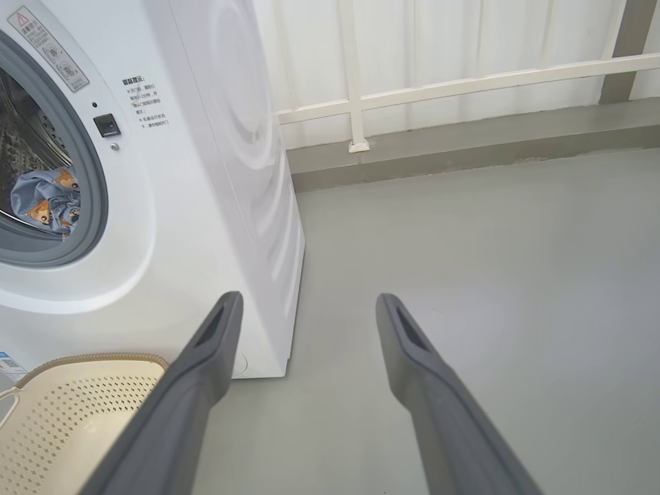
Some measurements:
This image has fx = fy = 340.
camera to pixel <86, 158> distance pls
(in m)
0.338 m

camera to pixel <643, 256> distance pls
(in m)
0.660 m

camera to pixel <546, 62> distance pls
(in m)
1.025 m

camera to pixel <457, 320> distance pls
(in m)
0.617 m

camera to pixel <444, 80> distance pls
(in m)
1.065 m

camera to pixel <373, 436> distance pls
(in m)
0.475 m

